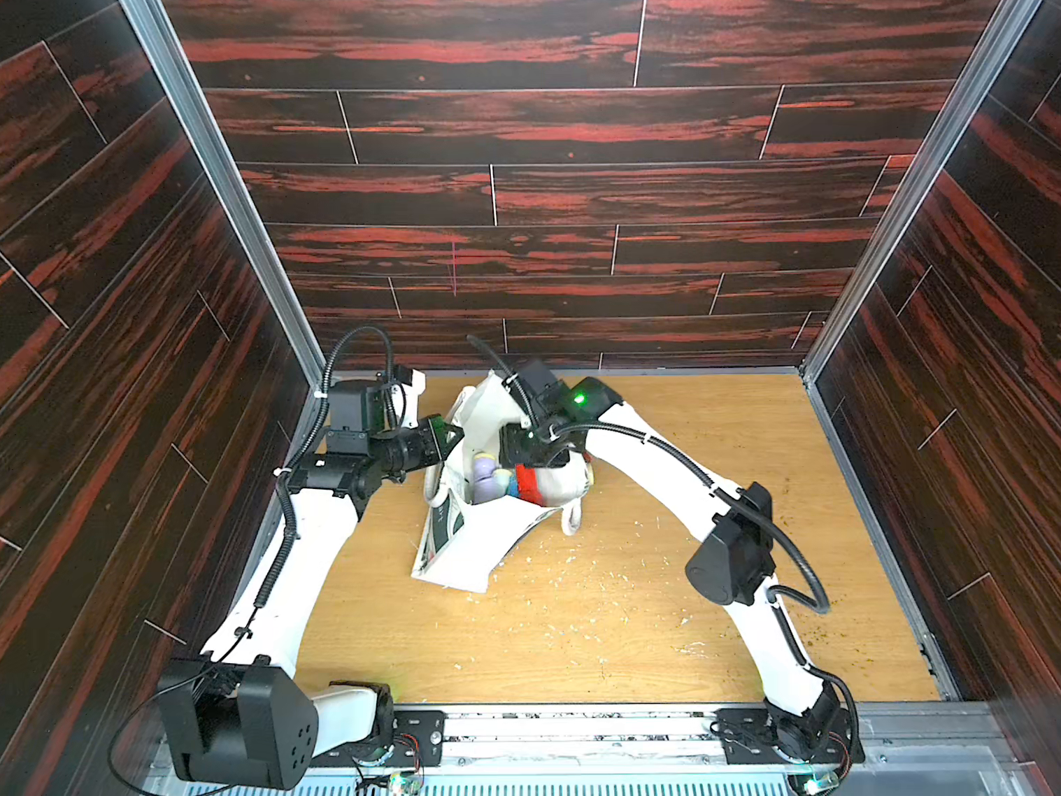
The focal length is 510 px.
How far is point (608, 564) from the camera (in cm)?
92.8
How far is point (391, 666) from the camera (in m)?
0.82
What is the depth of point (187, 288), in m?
0.80
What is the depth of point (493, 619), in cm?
86.3
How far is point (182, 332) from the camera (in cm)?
79.2
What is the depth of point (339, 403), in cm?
59.0
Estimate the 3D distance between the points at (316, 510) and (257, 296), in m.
0.68
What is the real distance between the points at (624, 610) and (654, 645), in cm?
7.2
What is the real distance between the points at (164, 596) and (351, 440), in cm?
43.7
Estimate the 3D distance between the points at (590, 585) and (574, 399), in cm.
41.8
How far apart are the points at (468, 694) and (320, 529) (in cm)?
44.5
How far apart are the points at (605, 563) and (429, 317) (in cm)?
62.7
